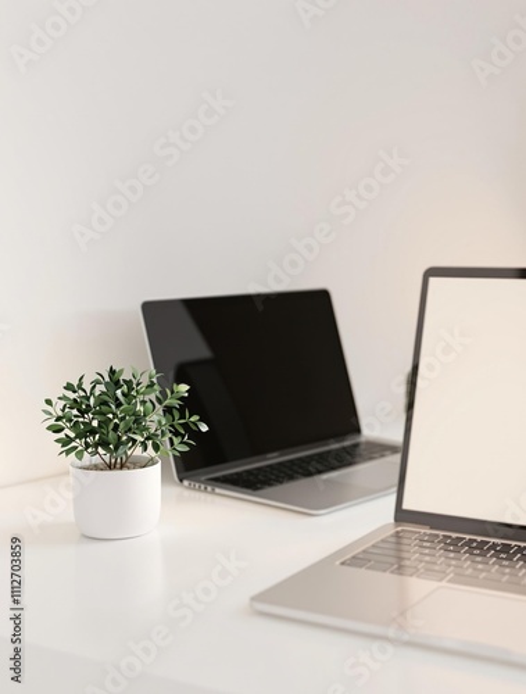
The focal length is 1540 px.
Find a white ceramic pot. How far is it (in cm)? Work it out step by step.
Position in the image: (117, 500)
Edges: (74, 503), (160, 496)
Apparent span = √((160 − 74)² + (503 − 496)²) = 86 px
True span ≈ 8.9 cm
Depth = focal length × true span / apparent span = 1540 × 8.9 / 86 = 159.4 cm
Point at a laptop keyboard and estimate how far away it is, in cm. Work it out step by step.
Position in the image: (306, 465)
Edges: (210, 479), (396, 446)
Apparent span = √((396 − 210)² + (479 − 446)²) = 189 px
True span ≈ 22.9 cm
Depth = focal length × true span / apparent span = 1540 × 22.9 / 189 = 186.6 cm
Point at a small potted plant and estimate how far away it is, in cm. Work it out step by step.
Position in the image: (120, 447)
Edges: (108, 539), (132, 368)
Apparent span = √((132 − 108)² + (539 − 368)²) = 173 px
True span ≈ 18.0 cm
Depth = focal length × true span / apparent span = 1540 × 18.0 / 173 = 160.2 cm
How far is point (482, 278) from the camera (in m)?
1.59
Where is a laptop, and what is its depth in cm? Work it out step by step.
Position in the image: (269, 400)
Edges: (181, 300), (358, 500)
Apparent span = √((358 − 181)² + (500 − 300)²) = 267 px
True span ≈ 33.2 cm
Depth = focal length × true span / apparent span = 1540 × 33.2 / 267 = 191.5 cm
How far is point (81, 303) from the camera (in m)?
1.83
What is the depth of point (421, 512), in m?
1.58
